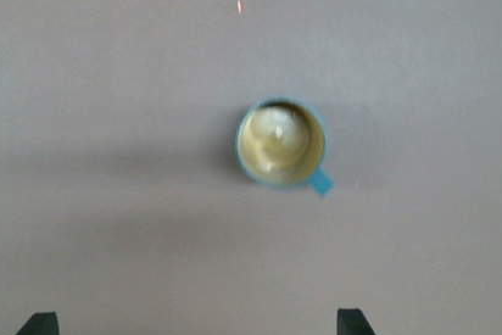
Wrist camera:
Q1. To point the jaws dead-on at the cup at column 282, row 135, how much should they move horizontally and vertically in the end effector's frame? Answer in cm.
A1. right 7 cm / up 3 cm

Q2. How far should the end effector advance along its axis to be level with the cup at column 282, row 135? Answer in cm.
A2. around 35 cm

